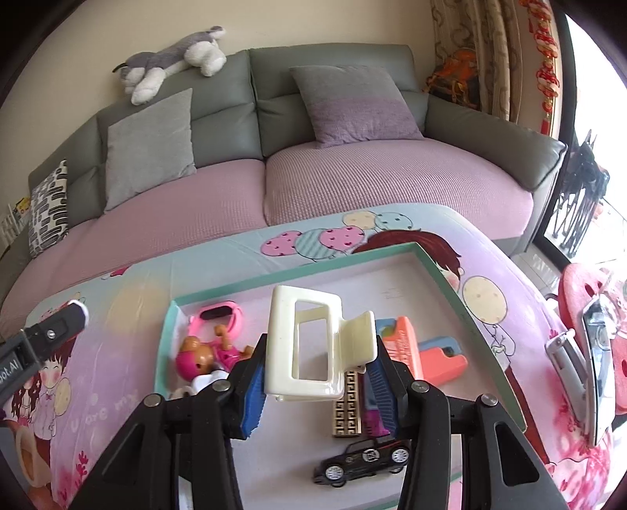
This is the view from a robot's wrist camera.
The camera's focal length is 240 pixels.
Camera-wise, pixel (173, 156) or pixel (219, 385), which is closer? pixel (219, 385)
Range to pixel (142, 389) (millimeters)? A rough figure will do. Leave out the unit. 192
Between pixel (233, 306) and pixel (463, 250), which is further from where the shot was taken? pixel (463, 250)
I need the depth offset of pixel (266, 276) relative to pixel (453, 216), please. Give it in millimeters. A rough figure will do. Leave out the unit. -109
